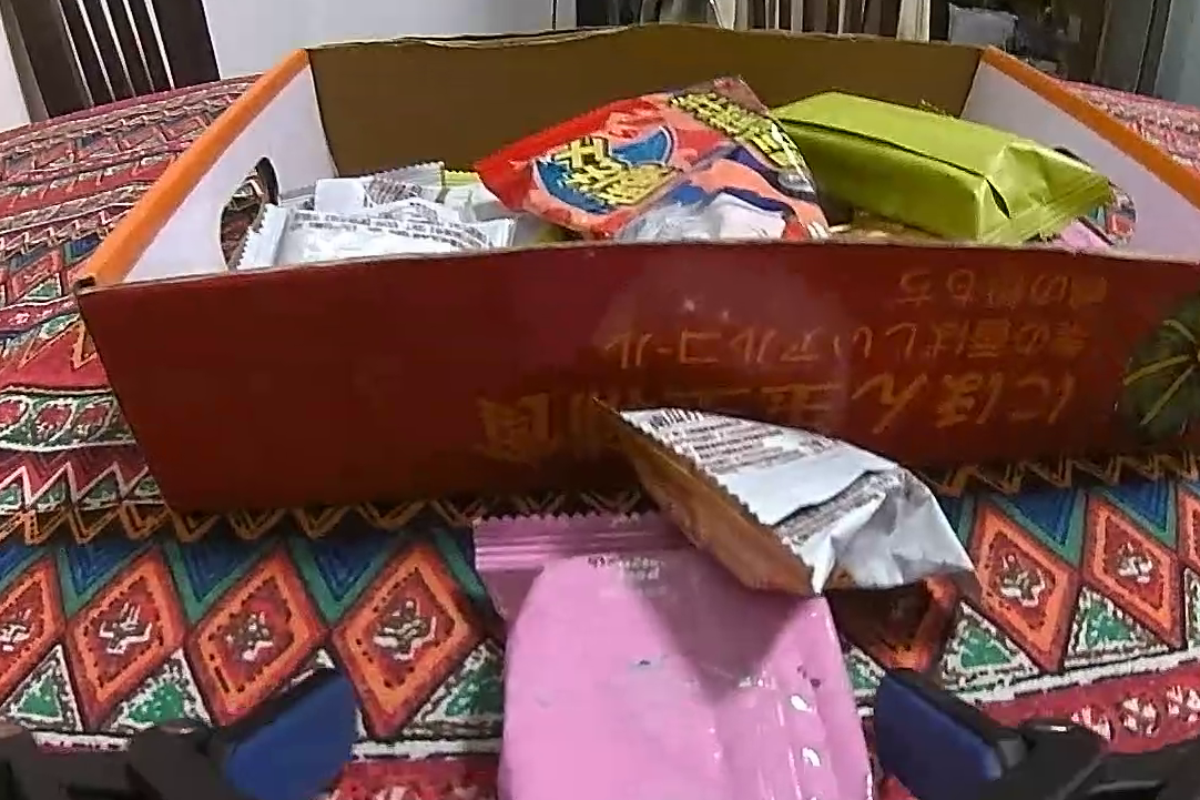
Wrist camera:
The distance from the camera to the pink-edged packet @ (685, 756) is 5.2 inches.
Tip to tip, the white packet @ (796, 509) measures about 2.7 inches.
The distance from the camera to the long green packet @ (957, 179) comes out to 8.2 inches.
